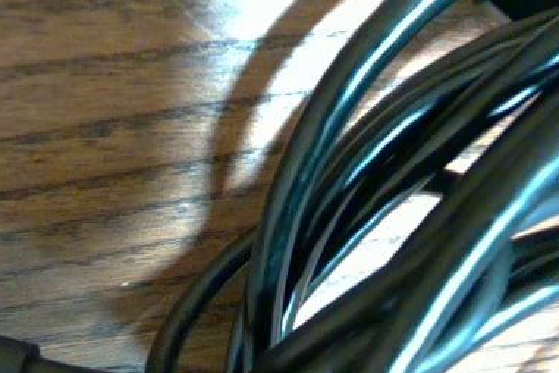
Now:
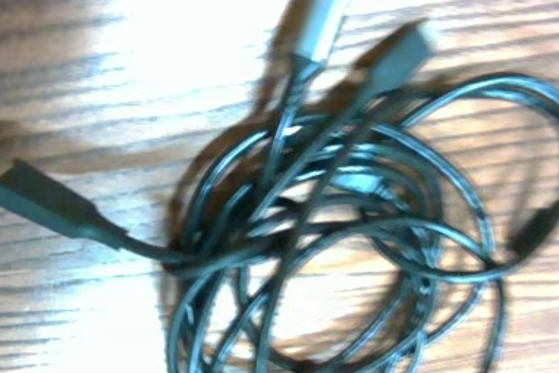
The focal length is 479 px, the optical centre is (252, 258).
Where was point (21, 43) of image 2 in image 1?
out of view
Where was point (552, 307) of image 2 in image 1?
out of view
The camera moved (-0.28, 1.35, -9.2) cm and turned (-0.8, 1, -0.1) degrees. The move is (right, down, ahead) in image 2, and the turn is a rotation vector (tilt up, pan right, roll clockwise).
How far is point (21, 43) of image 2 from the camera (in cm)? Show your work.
Match in image 1: out of view, so can't triangulate
Estimated depth ~ 12.6 cm
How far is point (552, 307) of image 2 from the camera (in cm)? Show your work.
Match in image 1: out of view, so can't triangulate
Estimated depth ~ 24.8 cm
